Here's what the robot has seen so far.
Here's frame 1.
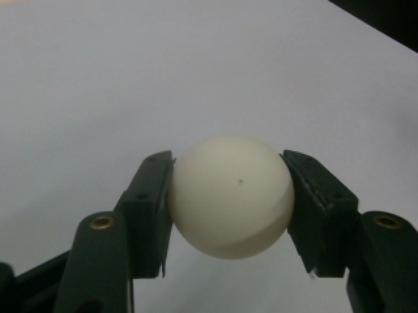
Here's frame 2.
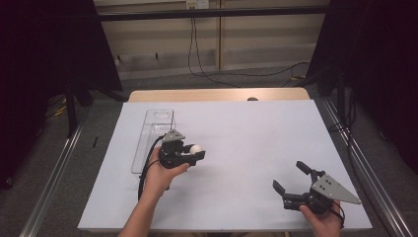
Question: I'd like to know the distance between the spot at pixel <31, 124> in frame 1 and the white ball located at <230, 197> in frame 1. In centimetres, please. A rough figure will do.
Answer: 19

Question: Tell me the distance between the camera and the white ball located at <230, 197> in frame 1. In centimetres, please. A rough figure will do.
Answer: 7

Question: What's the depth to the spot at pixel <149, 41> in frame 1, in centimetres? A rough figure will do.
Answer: 29

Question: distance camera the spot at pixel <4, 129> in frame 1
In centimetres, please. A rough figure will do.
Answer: 19

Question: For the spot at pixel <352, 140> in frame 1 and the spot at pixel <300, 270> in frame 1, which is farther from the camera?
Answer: spot at pixel <352, 140> in frame 1

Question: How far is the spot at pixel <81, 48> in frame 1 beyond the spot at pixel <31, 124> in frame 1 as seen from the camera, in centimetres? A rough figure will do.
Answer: 6

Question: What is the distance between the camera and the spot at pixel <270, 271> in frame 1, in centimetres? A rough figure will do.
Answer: 18

